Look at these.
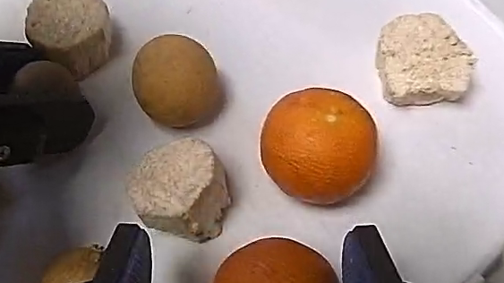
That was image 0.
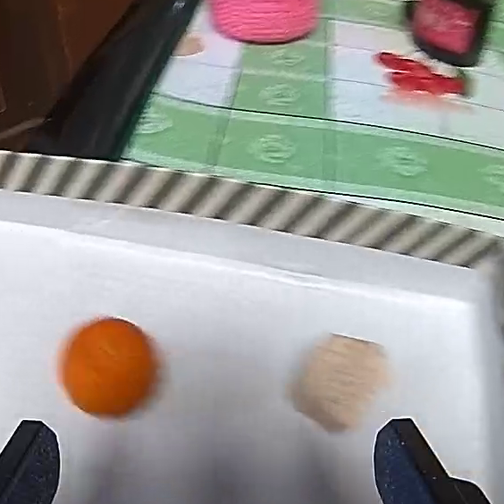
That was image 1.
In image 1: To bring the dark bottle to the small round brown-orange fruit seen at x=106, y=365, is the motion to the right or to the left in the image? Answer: left
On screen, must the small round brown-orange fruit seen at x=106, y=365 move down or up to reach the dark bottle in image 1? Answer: up
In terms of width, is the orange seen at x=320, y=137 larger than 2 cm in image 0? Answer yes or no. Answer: yes
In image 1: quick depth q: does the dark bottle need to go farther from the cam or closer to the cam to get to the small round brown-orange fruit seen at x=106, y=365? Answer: closer
